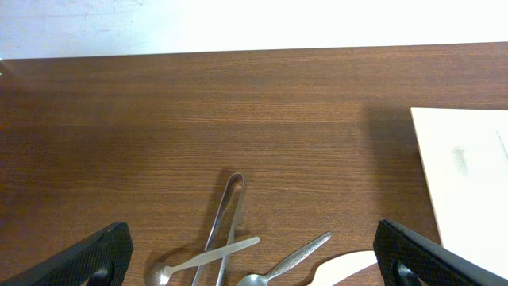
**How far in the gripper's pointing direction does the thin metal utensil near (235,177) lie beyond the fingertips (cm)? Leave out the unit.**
21.5

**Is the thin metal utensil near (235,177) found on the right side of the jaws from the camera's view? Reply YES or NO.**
NO

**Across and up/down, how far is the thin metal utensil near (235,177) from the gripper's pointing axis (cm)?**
left 2.6, then down 11.7

